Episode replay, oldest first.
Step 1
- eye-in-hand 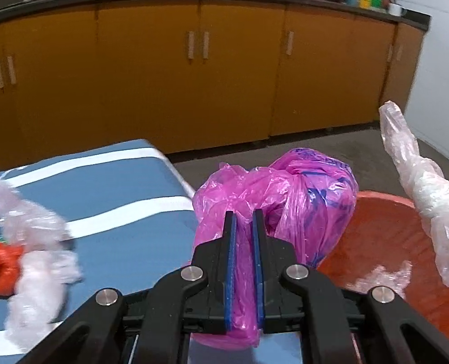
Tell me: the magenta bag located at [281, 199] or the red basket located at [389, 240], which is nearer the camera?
magenta bag
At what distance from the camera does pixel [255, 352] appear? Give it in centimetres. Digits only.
20.4
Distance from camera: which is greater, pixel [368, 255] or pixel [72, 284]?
pixel [368, 255]
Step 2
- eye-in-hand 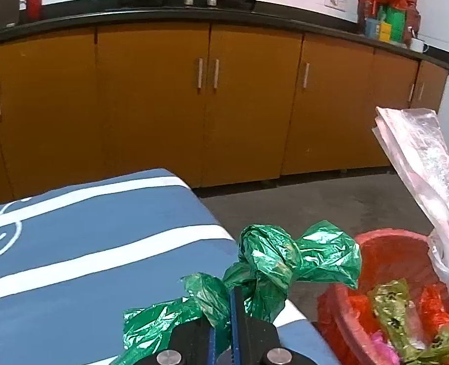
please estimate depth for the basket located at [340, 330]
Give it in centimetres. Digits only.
26.0
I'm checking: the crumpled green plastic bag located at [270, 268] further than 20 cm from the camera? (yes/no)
No
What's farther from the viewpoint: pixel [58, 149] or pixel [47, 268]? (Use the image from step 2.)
pixel [58, 149]
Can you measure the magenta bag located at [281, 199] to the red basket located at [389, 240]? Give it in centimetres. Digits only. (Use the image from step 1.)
37.8
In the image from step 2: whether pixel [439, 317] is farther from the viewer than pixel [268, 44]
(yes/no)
No
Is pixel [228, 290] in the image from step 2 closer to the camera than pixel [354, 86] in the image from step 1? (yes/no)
Yes
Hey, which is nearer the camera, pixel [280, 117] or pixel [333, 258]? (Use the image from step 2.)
pixel [333, 258]
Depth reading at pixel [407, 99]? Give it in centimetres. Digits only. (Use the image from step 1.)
160.6
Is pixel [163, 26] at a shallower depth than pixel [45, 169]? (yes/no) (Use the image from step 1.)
No
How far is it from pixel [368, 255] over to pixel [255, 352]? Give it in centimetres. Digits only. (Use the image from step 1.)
31.5
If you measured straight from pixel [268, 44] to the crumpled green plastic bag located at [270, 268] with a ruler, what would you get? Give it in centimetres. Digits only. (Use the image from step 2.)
110.3
